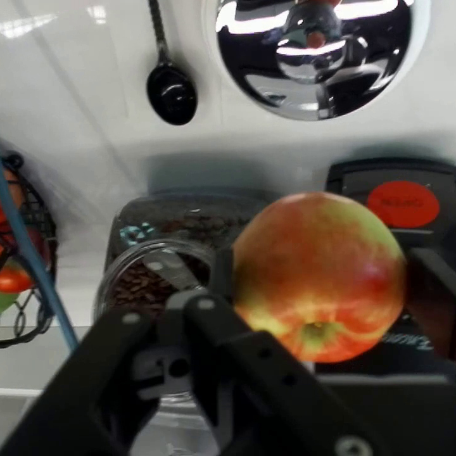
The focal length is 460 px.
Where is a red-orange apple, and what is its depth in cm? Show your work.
Pixel: (320, 263)
Edge pixels: (251, 221), (387, 330)
Size in the image = √((387 − 251)² + (330 − 221)²) = 174 px
Physical size ≈ 6.0 cm
Distance = focal length × physical size ÷ size in the image = 460 × 6.0 ÷ 174 = 15.9 cm
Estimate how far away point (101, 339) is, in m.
0.106
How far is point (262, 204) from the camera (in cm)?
41.9
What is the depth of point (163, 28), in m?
0.342
